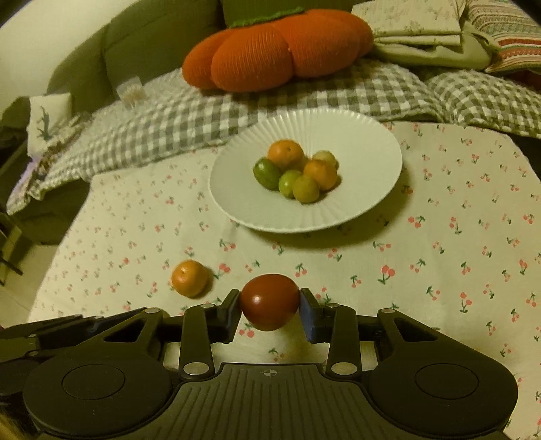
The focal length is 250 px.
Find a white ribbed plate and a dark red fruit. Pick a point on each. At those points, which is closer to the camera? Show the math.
White ribbed plate: pixel (237, 210), depth ≈ 24.1 cm
Dark red fruit: pixel (269, 301), depth ≈ 12.5 cm
Comparison: 12.5 < 24.1
Closer to the camera: dark red fruit
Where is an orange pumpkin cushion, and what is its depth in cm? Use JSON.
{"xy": [277, 51], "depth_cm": 29.1}
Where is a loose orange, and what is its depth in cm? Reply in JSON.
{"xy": [189, 278], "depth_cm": 22.3}
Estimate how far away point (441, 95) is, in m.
0.34
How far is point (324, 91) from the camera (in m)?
0.34
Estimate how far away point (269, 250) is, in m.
0.24
